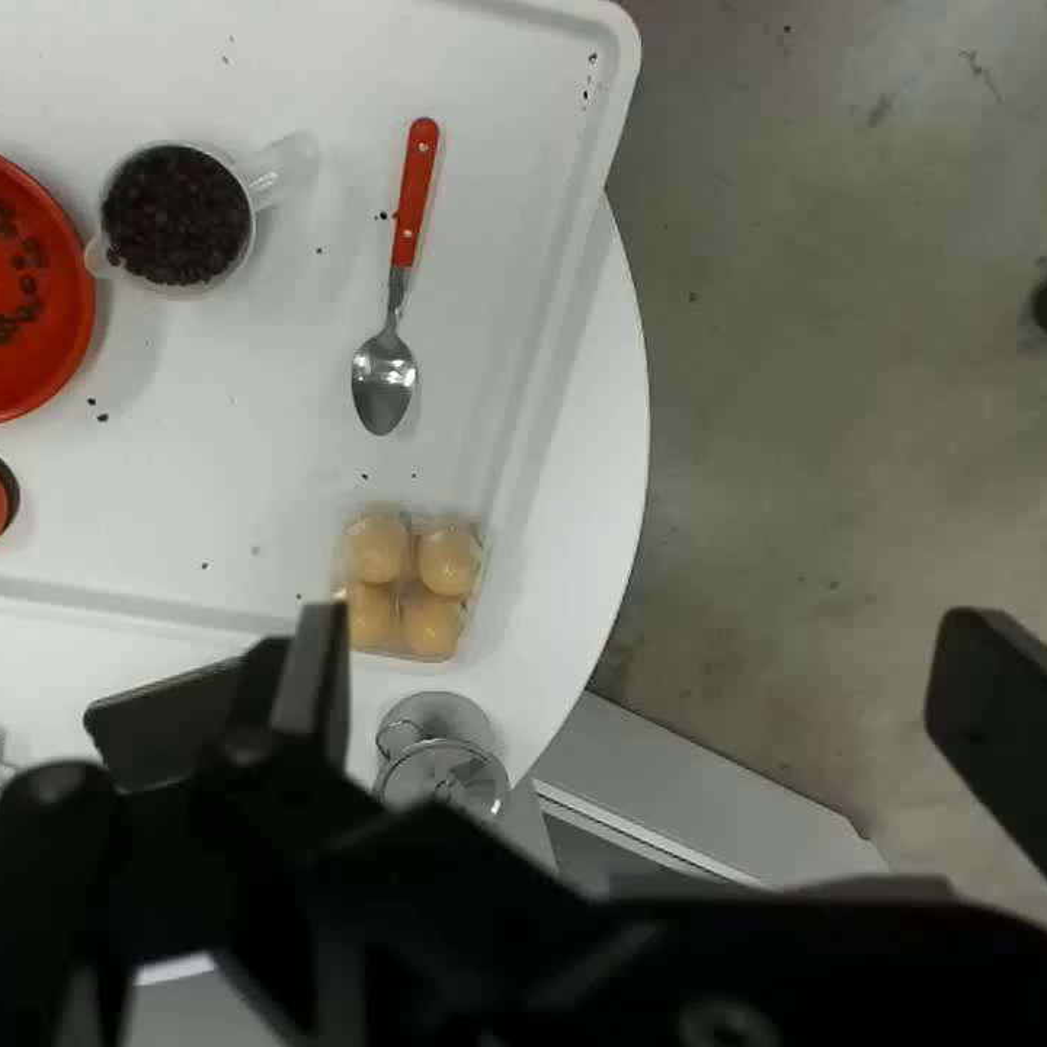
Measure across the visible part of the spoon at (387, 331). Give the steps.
Real size: about 16.4 cm
Endpoints: (378, 435), (403, 170)
Size in the image = sqrt((403 - 378)^2 + (435 - 170)^2) = 266 px
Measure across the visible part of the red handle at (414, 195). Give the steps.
Real size: about 8.6 cm
Endpoints: (404, 266), (426, 118)
Size in the image = sqrt((426 - 404)^2 + (266 - 118)^2) = 150 px
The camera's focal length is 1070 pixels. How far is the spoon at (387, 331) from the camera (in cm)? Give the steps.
Depth = focal length * real size / size in the image = 1070 * 16.4 / 266 = 66.0 cm
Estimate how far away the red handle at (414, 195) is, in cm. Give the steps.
Depth = focal length * real size / size in the image = 1070 * 8.6 / 150 = 61.3 cm
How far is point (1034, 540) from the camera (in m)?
1.65
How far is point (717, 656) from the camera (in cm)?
170.1
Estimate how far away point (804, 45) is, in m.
1.31
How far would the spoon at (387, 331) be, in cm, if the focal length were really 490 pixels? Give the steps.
Depth = focal length * real size / size in the image = 490 * 16.4 / 266 = 30.2 cm
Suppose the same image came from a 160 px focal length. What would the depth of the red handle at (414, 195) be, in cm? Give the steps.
Depth = focal length * real size / size in the image = 160 * 8.6 / 150 = 9.2 cm
